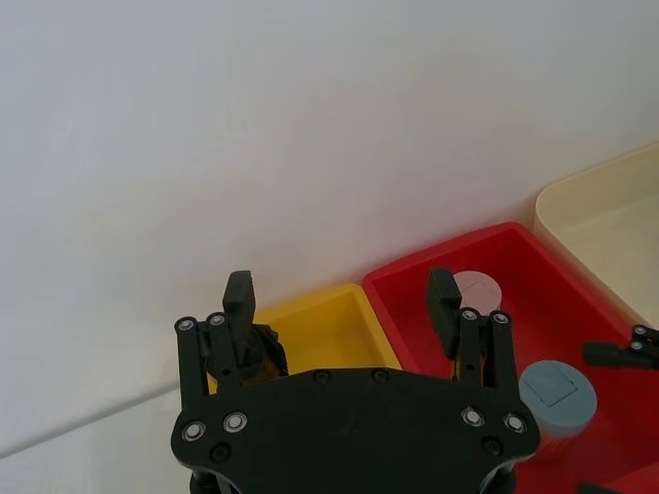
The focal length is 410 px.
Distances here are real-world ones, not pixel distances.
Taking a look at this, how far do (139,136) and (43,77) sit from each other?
0.178 ft

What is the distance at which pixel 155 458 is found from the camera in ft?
1.323

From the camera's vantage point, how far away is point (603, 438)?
33.9 centimetres

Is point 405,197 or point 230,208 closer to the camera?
point 230,208

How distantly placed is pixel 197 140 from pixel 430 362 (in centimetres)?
30.1

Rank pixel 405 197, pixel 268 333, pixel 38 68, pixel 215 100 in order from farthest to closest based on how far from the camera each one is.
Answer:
pixel 405 197
pixel 268 333
pixel 215 100
pixel 38 68

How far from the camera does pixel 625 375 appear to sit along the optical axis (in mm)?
336

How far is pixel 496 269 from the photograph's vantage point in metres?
0.453

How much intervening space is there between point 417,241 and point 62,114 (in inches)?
12.57

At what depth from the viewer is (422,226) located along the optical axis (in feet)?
1.351

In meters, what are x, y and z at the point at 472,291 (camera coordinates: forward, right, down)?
(0.361, 0.128, 0.039)

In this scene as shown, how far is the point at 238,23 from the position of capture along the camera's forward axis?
236mm

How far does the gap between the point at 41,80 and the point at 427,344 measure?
0.380 m

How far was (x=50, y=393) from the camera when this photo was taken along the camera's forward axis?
0.353 meters

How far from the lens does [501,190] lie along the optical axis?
43.0 cm

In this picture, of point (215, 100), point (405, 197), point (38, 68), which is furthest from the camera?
point (405, 197)

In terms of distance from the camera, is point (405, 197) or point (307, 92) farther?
point (405, 197)

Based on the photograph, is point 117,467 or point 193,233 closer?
point 193,233

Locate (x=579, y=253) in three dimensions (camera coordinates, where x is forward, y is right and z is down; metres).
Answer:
(0.486, 0.303, 0.006)

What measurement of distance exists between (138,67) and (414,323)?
0.344 m

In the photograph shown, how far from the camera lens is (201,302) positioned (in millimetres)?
346

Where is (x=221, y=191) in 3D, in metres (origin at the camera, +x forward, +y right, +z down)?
(0.295, -0.078, -0.041)
